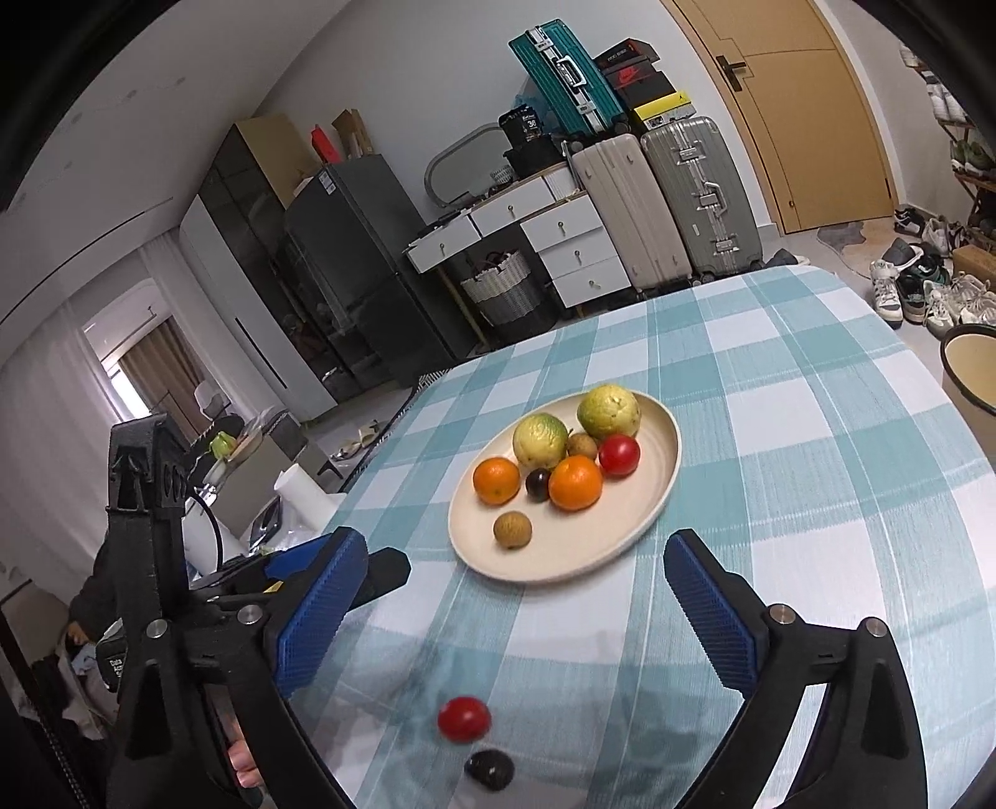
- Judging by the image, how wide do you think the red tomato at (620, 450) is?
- roughly 34mm
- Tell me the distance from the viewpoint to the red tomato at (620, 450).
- roughly 302mm
